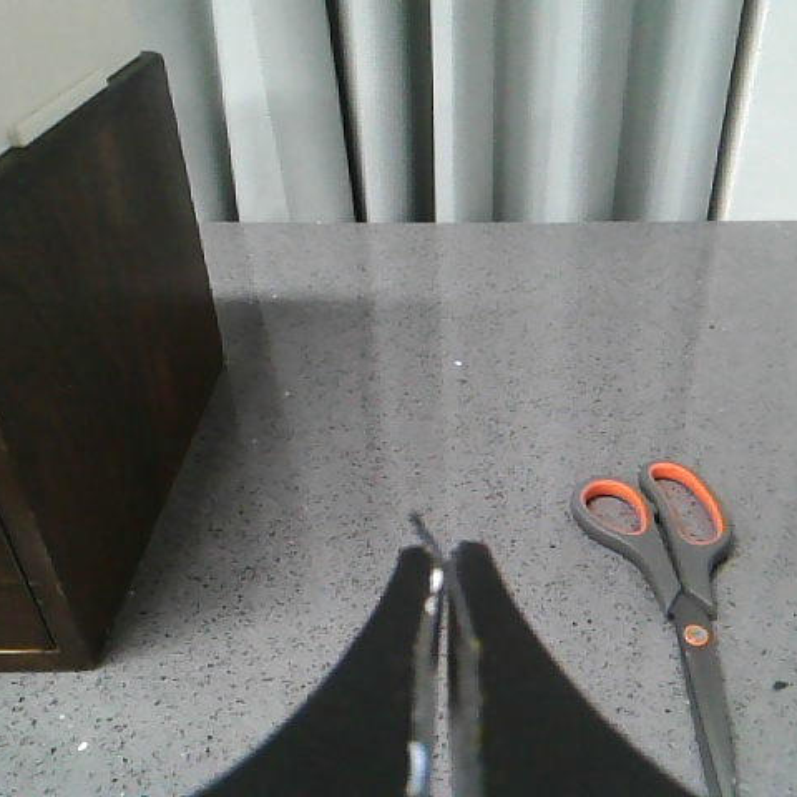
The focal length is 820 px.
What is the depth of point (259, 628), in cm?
38.3
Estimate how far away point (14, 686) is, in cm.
35.8
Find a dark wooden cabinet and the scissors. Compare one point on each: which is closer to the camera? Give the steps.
Dark wooden cabinet: pixel (77, 332), depth: about 34.2 cm
Scissors: pixel (681, 575), depth: about 39.3 cm
Comparison: 34.2 < 39.3
Answer: dark wooden cabinet
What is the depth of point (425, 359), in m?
0.572
